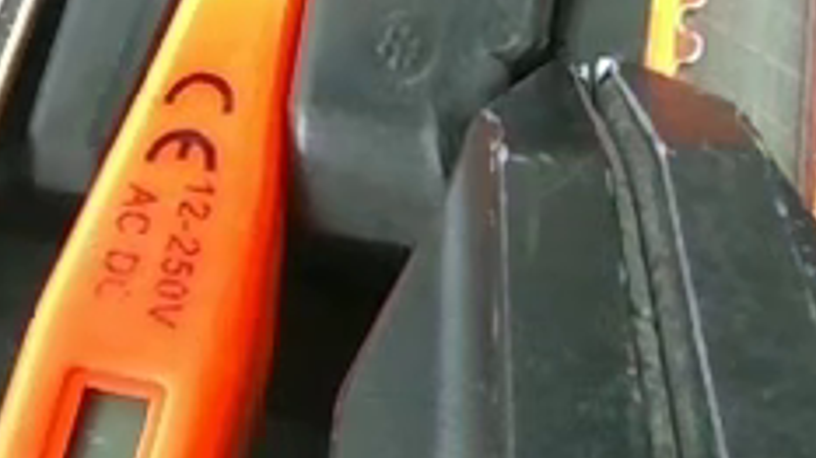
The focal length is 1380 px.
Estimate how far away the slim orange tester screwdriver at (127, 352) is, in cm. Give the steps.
Physical span ≈ 1.8 cm
Endpoints: (29, 322), (263, 394)
Span in the image = √((263 - 29)² + (394 - 322)²) = 245 px
Depth = focal length · physical span / span in the image = 1380 · 1.8 / 245 = 10.1 cm
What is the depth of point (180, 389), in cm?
9.8
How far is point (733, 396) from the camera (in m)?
0.06
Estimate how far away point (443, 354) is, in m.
0.07
